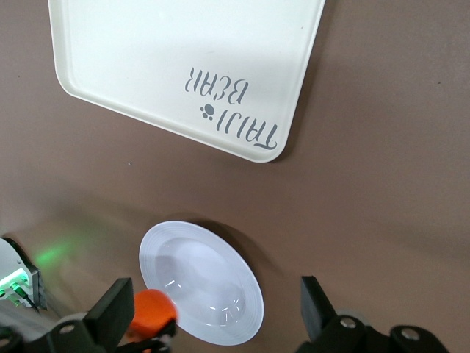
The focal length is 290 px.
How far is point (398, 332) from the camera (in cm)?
9.7
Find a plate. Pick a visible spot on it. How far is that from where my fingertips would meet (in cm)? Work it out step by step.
Where the fingertips would meet: pixel (217, 281), depth ≈ 16.4 cm
Plate: pixel (202, 283), depth ≈ 45.2 cm
Ahead = object depth - fingertip depth = 45.2 - 16.4 = 28.8 cm
Right of the fingertips ≈ -4.4 cm
Down from the fingertips ≈ 10.9 cm
Distance = sqrt(ahead^2 + right^2 + down^2) = sqrt(28.8^2 + (-4.4)^2 + 10.9^2) = 31.1 cm
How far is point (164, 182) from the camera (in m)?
0.43
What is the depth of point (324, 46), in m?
0.27
